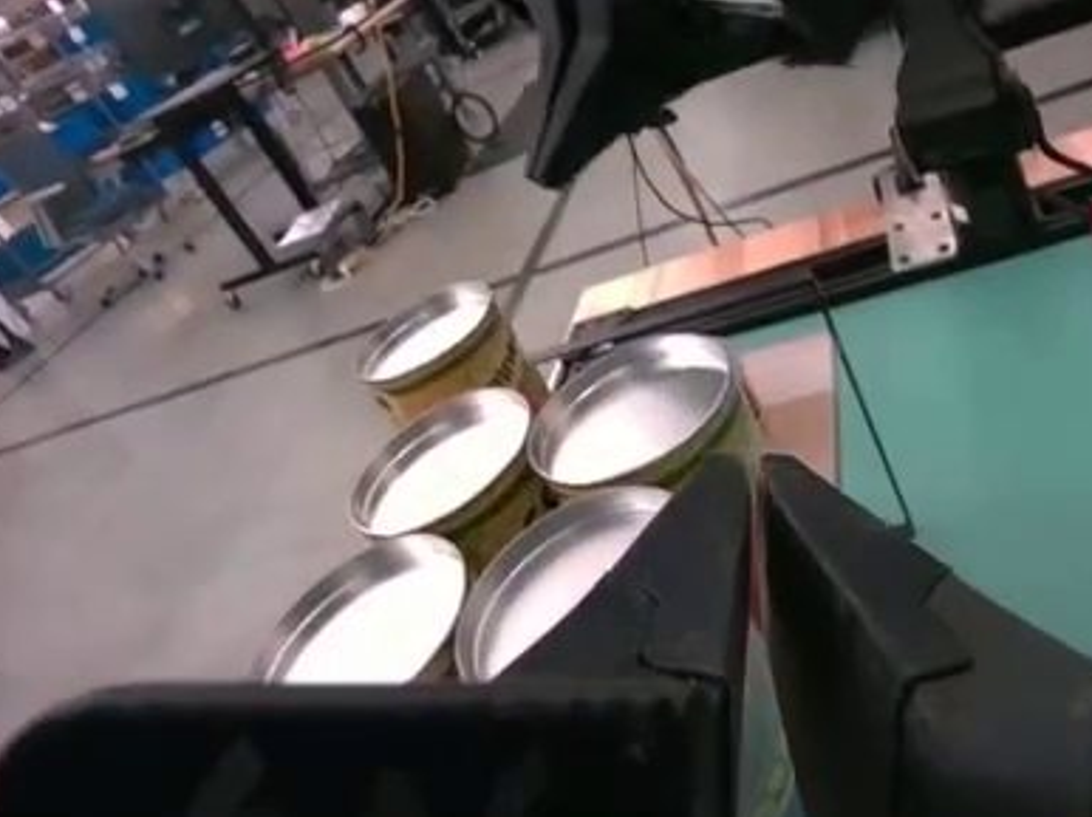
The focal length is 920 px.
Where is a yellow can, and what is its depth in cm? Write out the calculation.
Pixel: (442, 351)
Opposite edges: (387, 407), (512, 335)
Size in pixels = √((512 − 387)² + (407 − 335)²) = 144 px
Real size ≈ 5.9 cm
Depth = focal length × real size / size in pixels = 920 × 5.9 / 144 = 37.7 cm
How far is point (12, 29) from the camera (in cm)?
492.5
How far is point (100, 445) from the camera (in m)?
3.608
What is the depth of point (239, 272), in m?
4.663
